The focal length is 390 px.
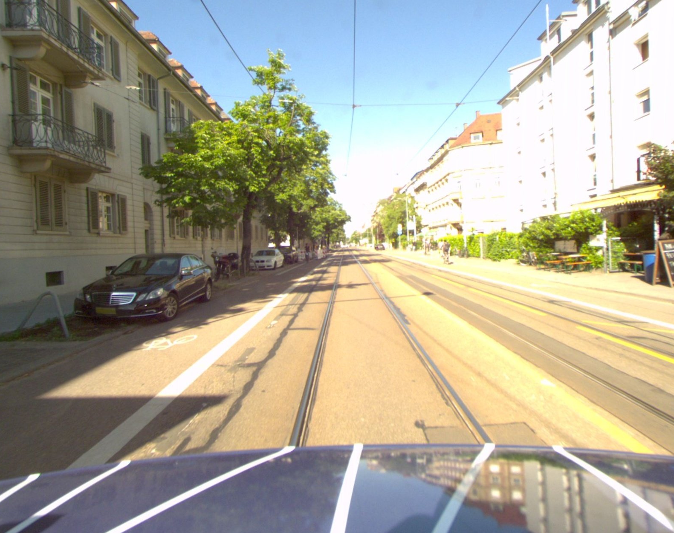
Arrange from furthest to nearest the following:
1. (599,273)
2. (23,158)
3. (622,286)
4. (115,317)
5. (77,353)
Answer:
(599,273) → (622,286) → (23,158) → (115,317) → (77,353)

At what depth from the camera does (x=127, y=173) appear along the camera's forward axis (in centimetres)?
1722

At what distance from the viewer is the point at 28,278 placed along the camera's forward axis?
12033mm

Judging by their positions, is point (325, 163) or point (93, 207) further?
point (325, 163)

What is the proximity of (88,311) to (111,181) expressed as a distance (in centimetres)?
1000

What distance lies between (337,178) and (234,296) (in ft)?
86.1

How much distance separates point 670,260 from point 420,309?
799cm

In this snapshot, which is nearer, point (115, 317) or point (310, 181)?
point (115, 317)

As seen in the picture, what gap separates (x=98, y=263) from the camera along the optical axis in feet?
50.1

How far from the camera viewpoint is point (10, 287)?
11440 millimetres

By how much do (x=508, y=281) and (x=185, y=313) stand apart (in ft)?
39.7

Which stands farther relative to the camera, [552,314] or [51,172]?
[51,172]

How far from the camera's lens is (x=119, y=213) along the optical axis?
16.5 m

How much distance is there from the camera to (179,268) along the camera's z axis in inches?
403

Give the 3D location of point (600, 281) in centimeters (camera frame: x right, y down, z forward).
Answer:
(994, 55, 1401)

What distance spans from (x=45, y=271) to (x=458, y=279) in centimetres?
1475

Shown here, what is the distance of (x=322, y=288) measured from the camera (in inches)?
566

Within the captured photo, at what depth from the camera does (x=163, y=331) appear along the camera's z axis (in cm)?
847

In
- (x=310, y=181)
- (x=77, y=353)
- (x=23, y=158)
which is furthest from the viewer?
(x=310, y=181)

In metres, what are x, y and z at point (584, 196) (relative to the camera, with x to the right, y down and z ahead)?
(17.06, -4.80, 25.42)

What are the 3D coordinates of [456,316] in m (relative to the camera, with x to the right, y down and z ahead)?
(2.63, 1.07, 8.31)

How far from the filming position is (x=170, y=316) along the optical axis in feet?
29.4

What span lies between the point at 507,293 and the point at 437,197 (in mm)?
60058
